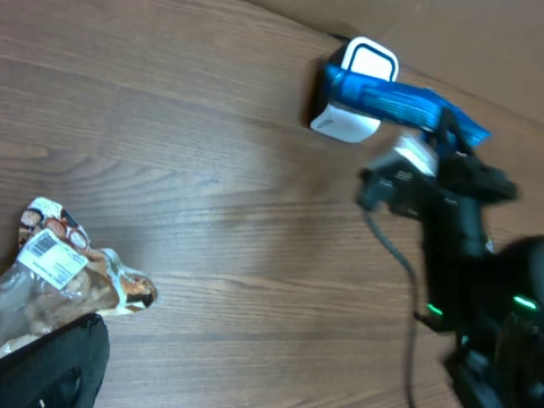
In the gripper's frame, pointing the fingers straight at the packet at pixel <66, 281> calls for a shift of 207mm left and 134mm down.
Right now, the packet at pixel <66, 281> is 313mm from the gripper tips.
